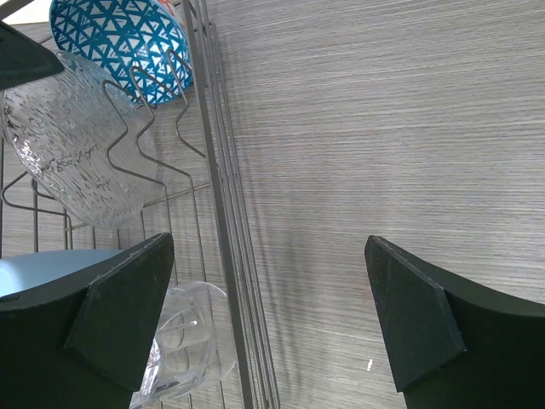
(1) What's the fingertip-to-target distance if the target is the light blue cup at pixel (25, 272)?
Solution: From the fingertips, the distance to the light blue cup at pixel (25, 272) comes to 17.0 centimeters.
